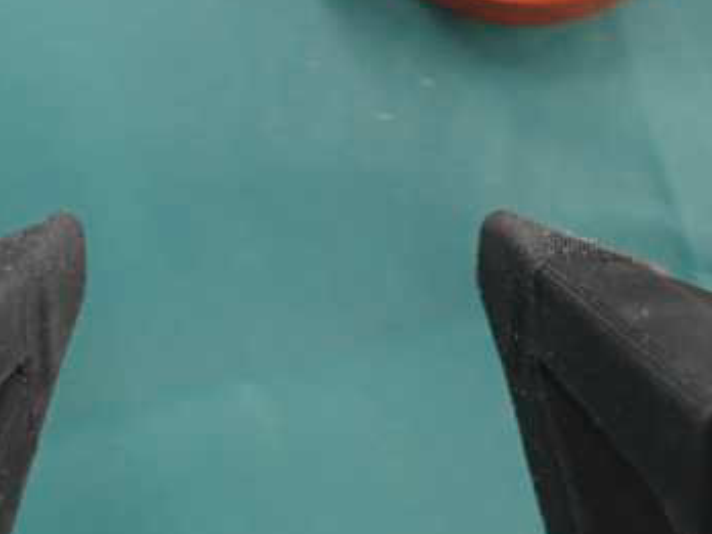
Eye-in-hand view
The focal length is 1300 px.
Prompt: Which object, point column 547, row 473 or point column 58, row 107, has more distance to the camera?
Response: Point column 58, row 107.

Prompt: Find out if point column 684, row 248 is farther than 20 inches from the camera
Reply YES or NO.
Response: NO.

Prompt: Hey, which is nearer the camera, point column 467, row 267 or point column 629, row 332?
Response: Point column 629, row 332.

